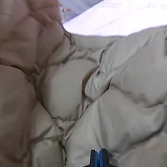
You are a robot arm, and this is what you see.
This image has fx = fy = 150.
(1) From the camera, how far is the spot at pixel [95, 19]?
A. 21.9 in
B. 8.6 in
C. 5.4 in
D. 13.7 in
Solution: A
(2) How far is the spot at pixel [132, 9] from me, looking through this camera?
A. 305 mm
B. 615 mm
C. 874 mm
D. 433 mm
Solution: D
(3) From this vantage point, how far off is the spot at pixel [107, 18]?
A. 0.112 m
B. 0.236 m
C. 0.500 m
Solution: C
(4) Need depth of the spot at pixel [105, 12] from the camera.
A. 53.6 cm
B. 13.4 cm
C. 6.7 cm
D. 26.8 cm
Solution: A
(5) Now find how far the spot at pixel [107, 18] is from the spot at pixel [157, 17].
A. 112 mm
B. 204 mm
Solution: B
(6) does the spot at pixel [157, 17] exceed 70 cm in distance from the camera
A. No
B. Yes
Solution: A
